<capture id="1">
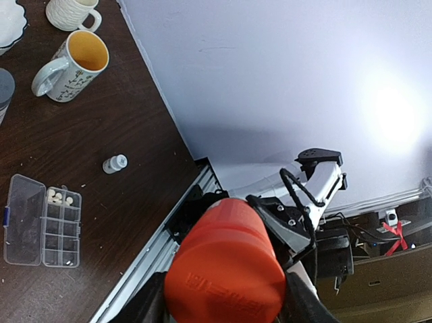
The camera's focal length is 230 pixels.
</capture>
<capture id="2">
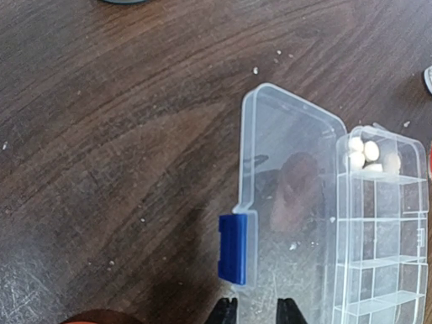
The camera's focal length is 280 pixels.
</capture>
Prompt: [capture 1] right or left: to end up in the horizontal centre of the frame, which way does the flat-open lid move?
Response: right

